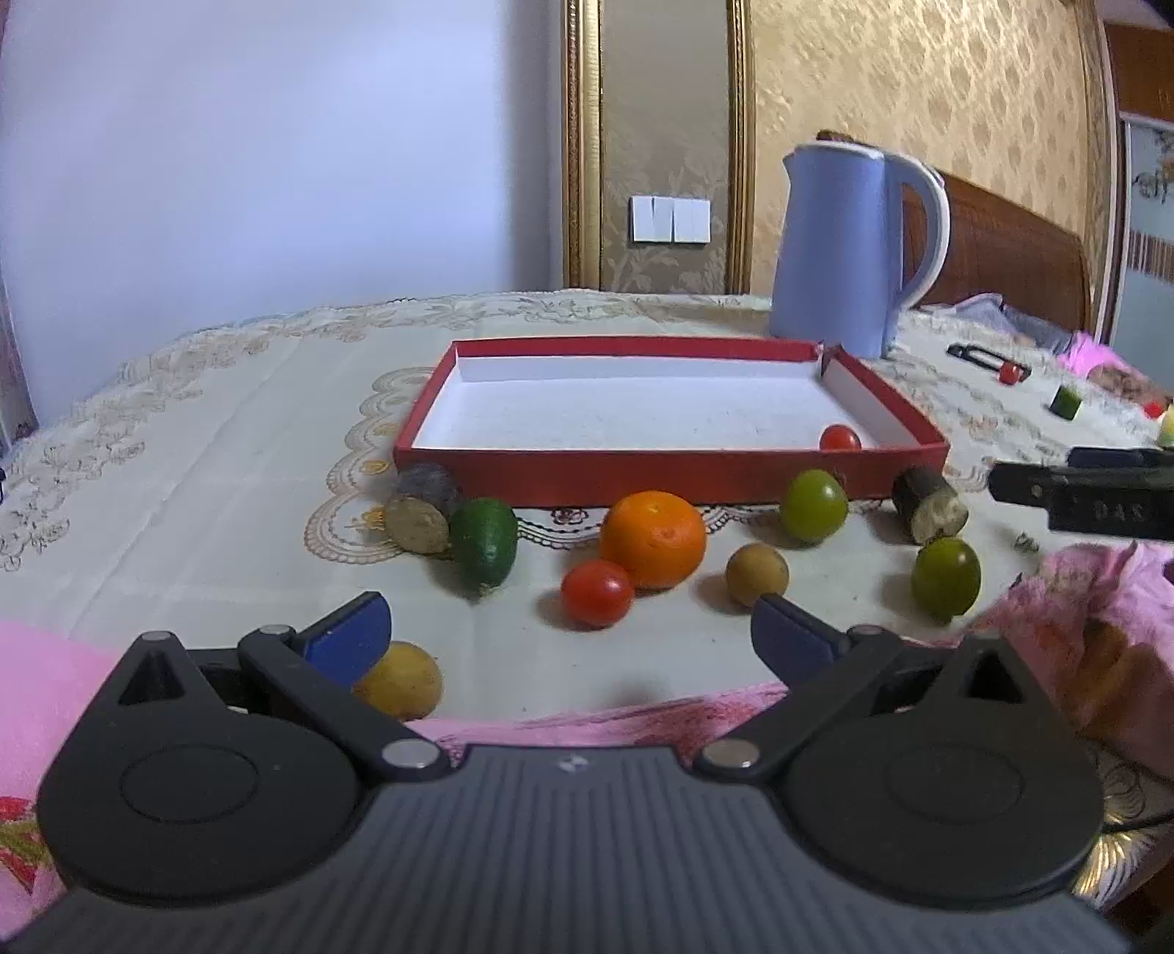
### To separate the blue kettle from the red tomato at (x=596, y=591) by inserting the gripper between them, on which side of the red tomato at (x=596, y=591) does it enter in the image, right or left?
right

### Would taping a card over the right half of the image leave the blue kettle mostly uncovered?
no

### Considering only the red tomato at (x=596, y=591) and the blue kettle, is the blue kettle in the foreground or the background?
the background

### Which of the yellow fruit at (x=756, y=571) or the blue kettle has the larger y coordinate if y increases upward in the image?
the blue kettle

